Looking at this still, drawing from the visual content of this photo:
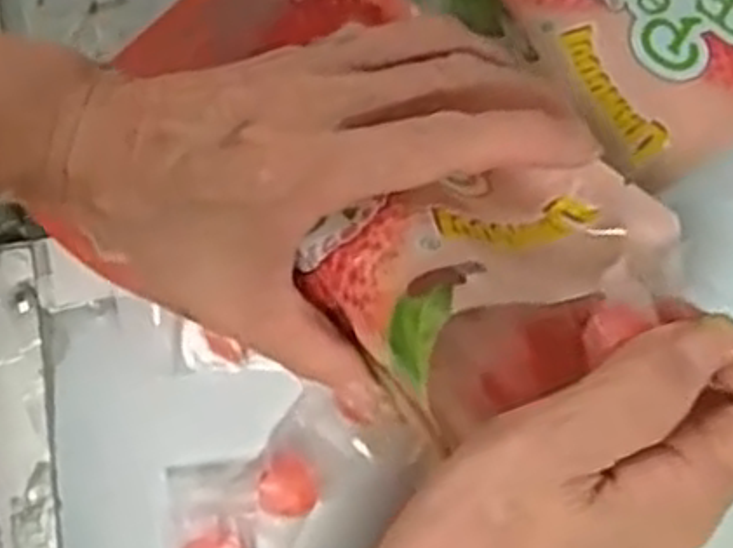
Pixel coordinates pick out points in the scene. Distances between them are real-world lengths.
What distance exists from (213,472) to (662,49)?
225mm

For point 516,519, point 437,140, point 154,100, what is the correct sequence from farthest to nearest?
point 154,100
point 437,140
point 516,519

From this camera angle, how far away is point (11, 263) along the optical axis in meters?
0.389

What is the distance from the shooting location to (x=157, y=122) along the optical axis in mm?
308

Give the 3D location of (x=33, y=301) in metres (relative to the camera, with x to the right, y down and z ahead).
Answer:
(-0.119, 0.010, 0.388)

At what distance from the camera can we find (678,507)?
250 millimetres

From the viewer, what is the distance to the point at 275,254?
0.306 metres

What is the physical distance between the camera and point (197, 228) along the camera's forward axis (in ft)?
0.998

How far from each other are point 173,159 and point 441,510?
12.2cm

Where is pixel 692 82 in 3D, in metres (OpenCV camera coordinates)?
(0.122, -0.072, 0.403)

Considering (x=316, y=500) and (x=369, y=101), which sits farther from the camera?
(x=316, y=500)

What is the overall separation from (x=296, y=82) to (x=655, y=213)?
0.348 feet

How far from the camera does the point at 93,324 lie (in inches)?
15.29

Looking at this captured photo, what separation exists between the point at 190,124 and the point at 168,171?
0.015 meters

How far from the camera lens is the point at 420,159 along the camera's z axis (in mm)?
283

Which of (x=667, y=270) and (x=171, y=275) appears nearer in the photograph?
(x=667, y=270)

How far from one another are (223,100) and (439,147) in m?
0.067

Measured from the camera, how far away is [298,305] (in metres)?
0.318

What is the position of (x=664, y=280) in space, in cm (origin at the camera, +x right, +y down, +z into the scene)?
(7.8, 0.1, 28.7)

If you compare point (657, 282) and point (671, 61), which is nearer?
point (657, 282)

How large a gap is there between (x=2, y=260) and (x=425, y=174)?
181 millimetres

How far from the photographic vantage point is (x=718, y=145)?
40.1 centimetres

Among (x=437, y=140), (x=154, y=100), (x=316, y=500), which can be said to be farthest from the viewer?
(x=316, y=500)
